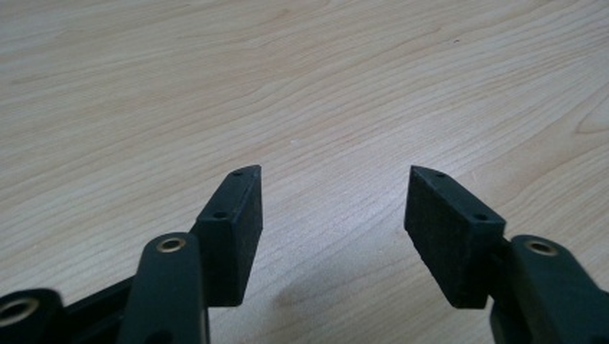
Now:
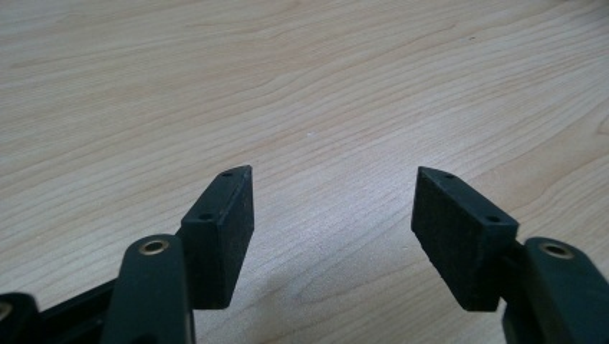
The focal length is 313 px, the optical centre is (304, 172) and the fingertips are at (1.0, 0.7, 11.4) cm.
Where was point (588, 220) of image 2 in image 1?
[561, 219]
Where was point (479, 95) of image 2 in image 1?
[460, 98]
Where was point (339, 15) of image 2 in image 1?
[326, 21]
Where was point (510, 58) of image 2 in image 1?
[494, 59]
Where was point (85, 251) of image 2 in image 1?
[78, 259]
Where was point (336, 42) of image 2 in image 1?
[322, 49]
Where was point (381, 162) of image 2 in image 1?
[361, 167]
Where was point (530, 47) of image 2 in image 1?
[514, 48]
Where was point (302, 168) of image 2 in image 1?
[285, 174]
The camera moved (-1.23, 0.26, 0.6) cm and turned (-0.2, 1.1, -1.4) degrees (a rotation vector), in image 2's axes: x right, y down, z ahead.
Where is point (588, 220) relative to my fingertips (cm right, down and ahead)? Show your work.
Match in image 1: (561, 219)
Lens distortion: small
Corrected for the turn = (561, 219) rotated by (0.2, -1.1, 1.4) degrees = (550, 223)
Disparity in x = 550 - 588 = -38 px
Pixels from centre = 550 - 304 = 246 px
Depth = (focal length * move right - pixels from centre * move ahead) / disparity = (313 * (-1.23) - 246 * 0.6) / (-38) = (-384.99 - 147.6) / (-38) = -532.59 / (-38) = 14.0 cm
Right of the camera = (x - centre x) * depth / focal length = (588 - 304) * 14.0 / 313 = 12.7 cm
Down from the camera = (y - centre y) * depth / focal length = (220 - 172) * 14.0 / 313 = 2.1 cm
Offset = (right, down, depth) - fingertips = (12.7, 2.1, 14.0) - (1.0, 0.7, 11.4) = (11.7, 1.4, 2.6) cm
Between the fingers? no
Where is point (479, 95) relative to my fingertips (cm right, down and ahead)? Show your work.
Match in image 1: (460, 98)
Lens distortion: small
Corrected for the turn = (460, 98) rotated by (0.2, -1.1, 1.4) degrees = (454, 101)
Disparity in x = 454 - 479 = -25 px
Pixels from centre = 454 - 304 = 150 px
Depth = (focal length * move right - pixels from centre * move ahead) / disparity = (313 * (-1.23) - 150 * 0.6) / (-25) = (-384.99 - 90) / (-25) = -474.99 / (-25) = 19.0 cm
Right of the camera = (x - centre x) * depth / focal length = (479 - 304) * 19.0 / 313 = 10.6 cm
Down from the camera = (y - centre y) * depth / focal length = (95 - 172) * 19.0 / 313 = -4.7 cm
Offset = (right, down, depth) - fingertips = (10.6, -4.7, 19.0) - (1.0, 0.7, 11.4) = (9.6, -5.4, 7.6) cm
Between the fingers? no
